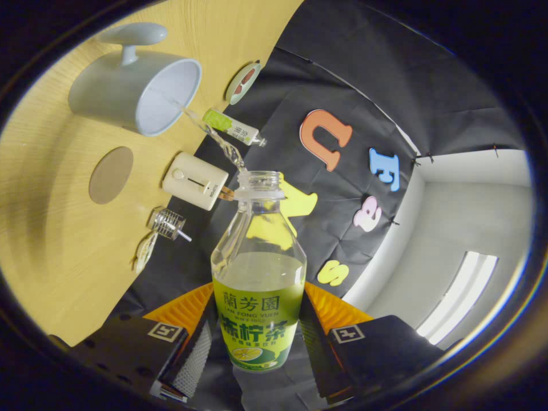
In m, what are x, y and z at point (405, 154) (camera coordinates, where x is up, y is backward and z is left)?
(0.432, -1.051, -0.985)

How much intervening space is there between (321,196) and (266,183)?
2.884 feet

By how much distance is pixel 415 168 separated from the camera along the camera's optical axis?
1139 millimetres

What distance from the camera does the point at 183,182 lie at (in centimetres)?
44.4

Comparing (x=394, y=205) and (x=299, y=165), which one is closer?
(x=299, y=165)

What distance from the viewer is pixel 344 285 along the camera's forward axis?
119.5cm

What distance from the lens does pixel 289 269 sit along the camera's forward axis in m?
0.10

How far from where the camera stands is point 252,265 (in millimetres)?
97

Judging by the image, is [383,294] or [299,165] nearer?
[299,165]

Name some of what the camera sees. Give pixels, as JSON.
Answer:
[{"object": "pale blue-grey cup", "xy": [134, 91]}, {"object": "thin clear stream", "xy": [217, 140]}, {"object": "round brown coaster", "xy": [111, 174]}, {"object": "clear plastic bottle", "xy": [258, 268]}, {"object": "wooden table", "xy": [57, 250]}, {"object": "small clear ribbed jar", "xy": [168, 223]}]

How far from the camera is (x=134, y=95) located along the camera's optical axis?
0.10m

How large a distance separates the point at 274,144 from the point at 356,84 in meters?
0.66

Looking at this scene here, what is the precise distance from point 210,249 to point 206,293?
776 millimetres

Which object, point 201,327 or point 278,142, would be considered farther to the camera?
point 278,142

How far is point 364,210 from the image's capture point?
3.523 ft

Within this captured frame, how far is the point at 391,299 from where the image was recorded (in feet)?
3.59

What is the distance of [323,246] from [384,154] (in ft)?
2.59

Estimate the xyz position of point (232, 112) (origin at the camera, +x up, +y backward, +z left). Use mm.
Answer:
(473, -696, 176)
